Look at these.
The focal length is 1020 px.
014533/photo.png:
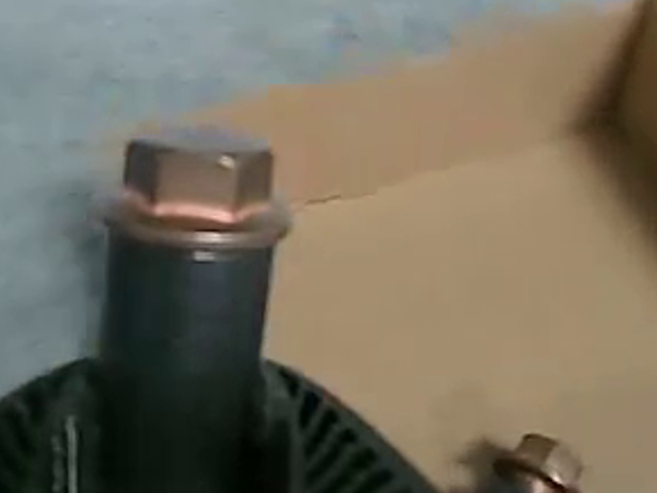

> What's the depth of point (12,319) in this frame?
28.6 centimetres
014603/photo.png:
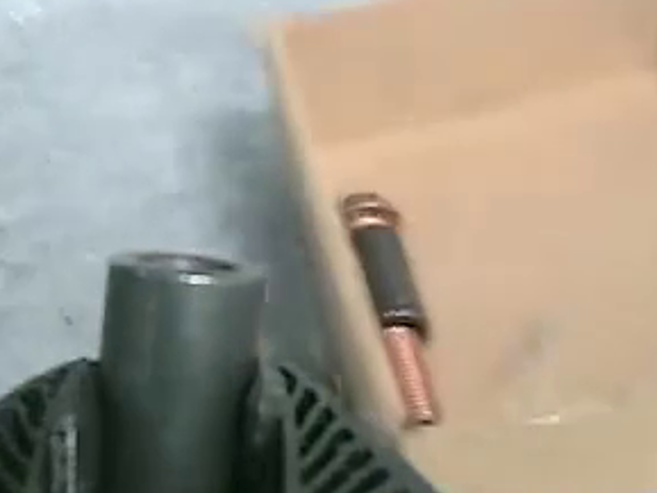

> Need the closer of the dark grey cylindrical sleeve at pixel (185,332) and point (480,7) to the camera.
the dark grey cylindrical sleeve at pixel (185,332)
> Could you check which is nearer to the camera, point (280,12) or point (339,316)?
point (339,316)
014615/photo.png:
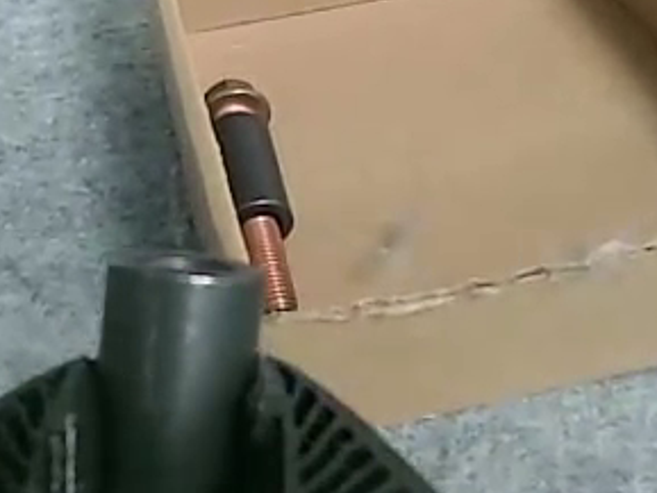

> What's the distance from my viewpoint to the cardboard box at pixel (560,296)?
20.6 centimetres
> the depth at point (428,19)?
32.5 centimetres
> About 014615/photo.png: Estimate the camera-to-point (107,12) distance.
33.1 centimetres
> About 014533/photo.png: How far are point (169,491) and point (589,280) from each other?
19.4 centimetres
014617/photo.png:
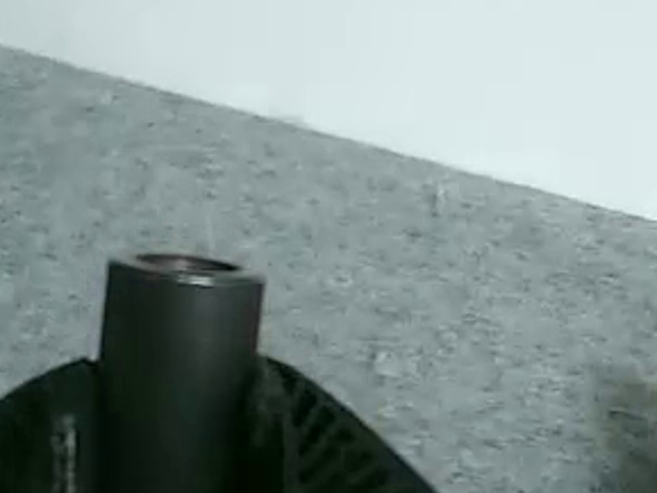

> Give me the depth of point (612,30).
44.3 centimetres
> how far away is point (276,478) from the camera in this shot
10.8 centimetres
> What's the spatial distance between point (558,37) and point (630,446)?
18.9 centimetres
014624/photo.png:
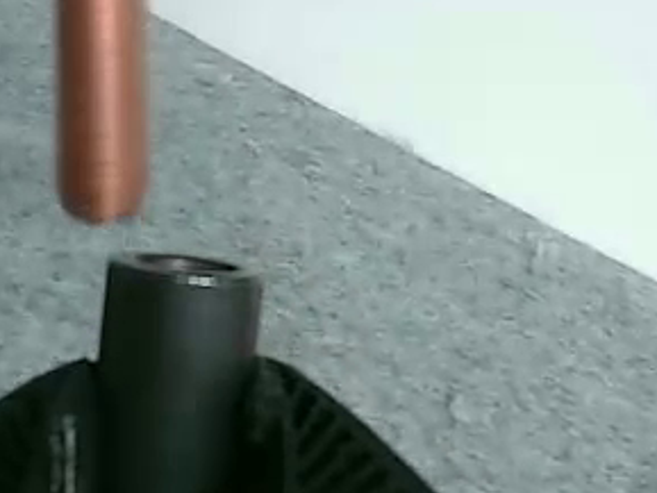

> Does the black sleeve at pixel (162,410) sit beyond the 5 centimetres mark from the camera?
yes
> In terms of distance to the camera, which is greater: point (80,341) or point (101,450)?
point (80,341)
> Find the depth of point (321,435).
10.9 centimetres
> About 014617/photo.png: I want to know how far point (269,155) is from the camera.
47.7 centimetres
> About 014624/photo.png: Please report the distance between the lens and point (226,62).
52.8 centimetres
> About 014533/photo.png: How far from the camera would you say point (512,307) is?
27.8 centimetres
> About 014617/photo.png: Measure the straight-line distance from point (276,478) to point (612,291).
32.9 centimetres
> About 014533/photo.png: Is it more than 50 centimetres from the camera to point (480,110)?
no
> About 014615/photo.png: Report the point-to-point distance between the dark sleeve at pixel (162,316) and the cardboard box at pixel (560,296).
11.7 centimetres
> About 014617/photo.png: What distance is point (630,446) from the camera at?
34.0 centimetres
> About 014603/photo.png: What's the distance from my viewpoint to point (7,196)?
34.3 centimetres
